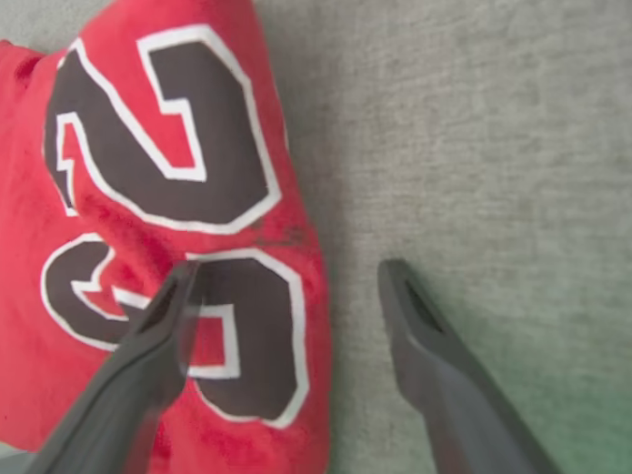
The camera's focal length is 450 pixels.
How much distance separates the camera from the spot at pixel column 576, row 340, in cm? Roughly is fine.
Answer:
8 centimeters.
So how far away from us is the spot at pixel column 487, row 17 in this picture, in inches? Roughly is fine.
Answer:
3 inches.
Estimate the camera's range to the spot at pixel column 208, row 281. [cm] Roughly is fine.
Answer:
10 centimeters.
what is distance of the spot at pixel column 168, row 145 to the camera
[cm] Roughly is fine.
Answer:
9 centimeters.
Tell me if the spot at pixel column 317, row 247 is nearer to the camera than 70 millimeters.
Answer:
No.
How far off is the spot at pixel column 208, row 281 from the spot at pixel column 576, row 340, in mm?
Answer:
74 millimeters.
